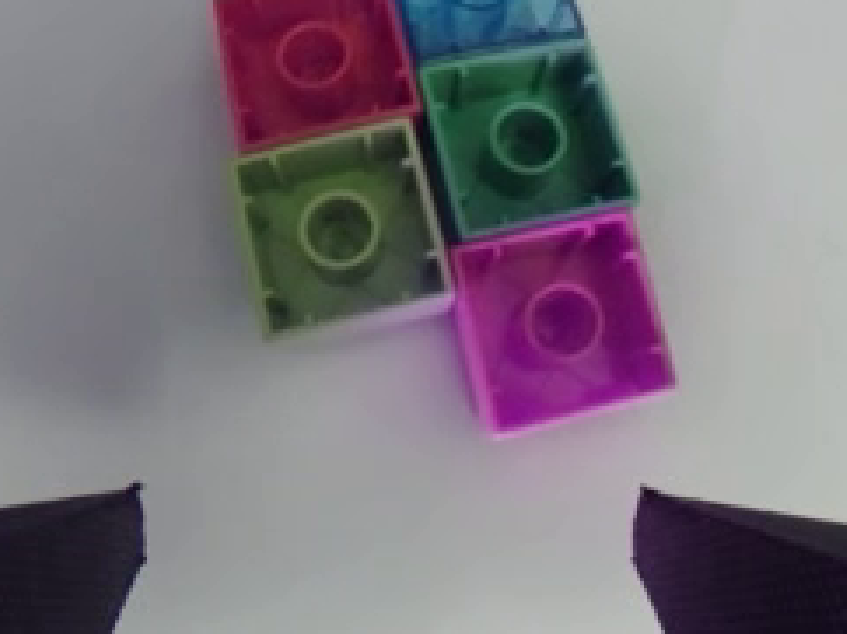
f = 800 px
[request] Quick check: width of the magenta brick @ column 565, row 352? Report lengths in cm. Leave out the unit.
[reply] 3.3
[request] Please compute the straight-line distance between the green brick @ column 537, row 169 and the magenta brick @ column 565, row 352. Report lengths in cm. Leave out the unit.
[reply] 3.1
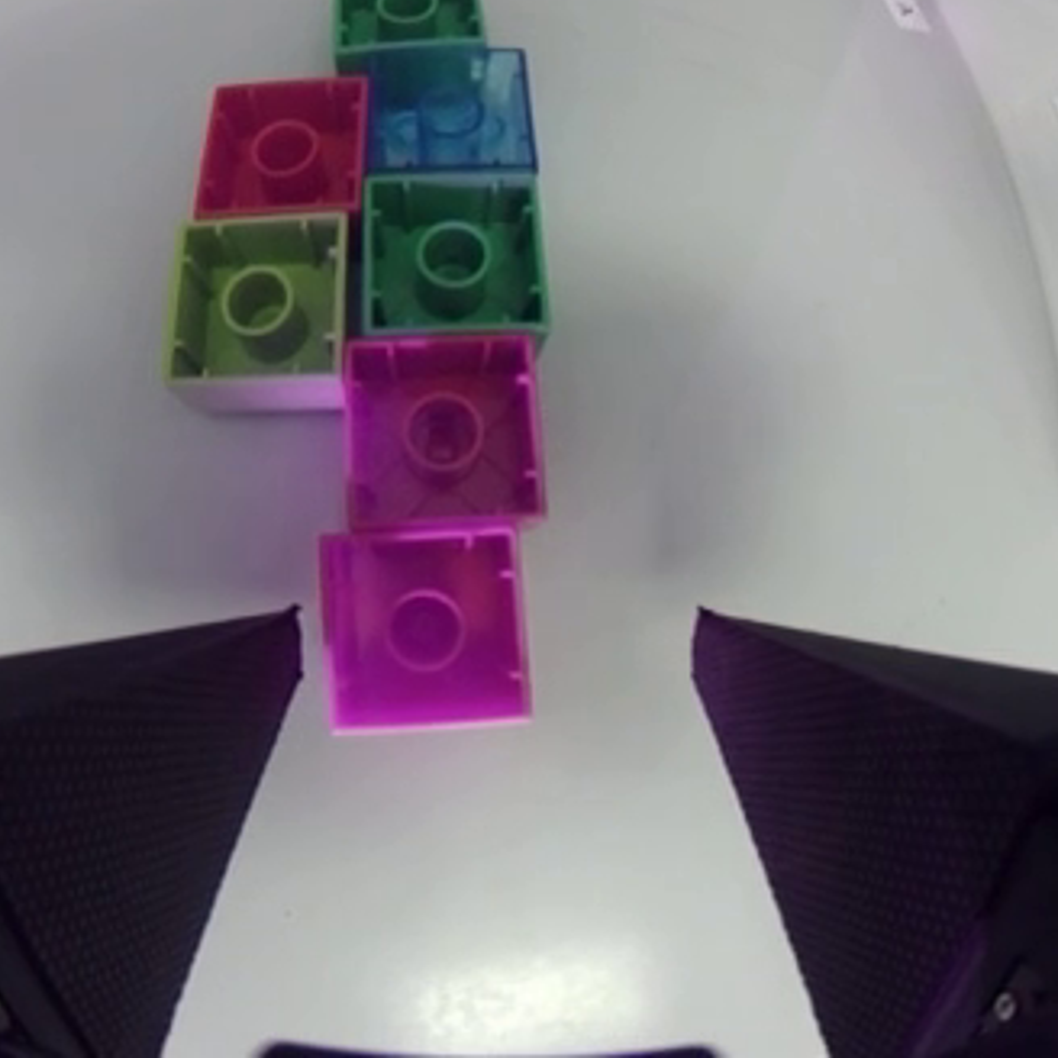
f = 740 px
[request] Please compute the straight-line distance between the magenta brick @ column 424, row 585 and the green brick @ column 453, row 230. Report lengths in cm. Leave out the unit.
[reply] 6.2
